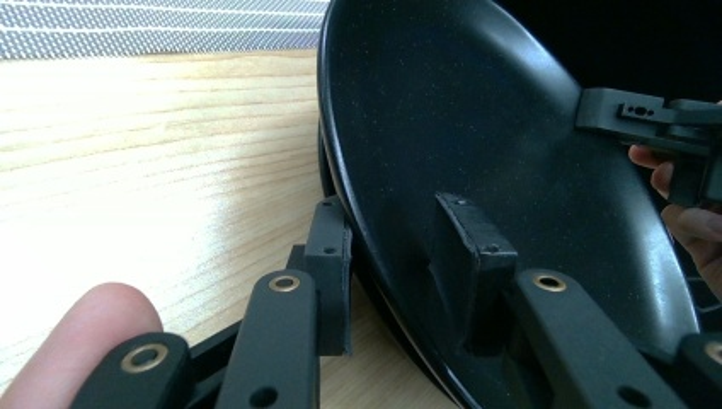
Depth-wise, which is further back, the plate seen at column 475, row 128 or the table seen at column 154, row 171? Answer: the plate
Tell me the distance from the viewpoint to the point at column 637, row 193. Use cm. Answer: 20.0cm
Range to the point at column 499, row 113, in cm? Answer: 17.7cm
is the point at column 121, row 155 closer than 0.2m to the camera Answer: yes
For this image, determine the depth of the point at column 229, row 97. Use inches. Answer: 6.3in
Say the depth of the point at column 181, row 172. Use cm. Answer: 13.3cm
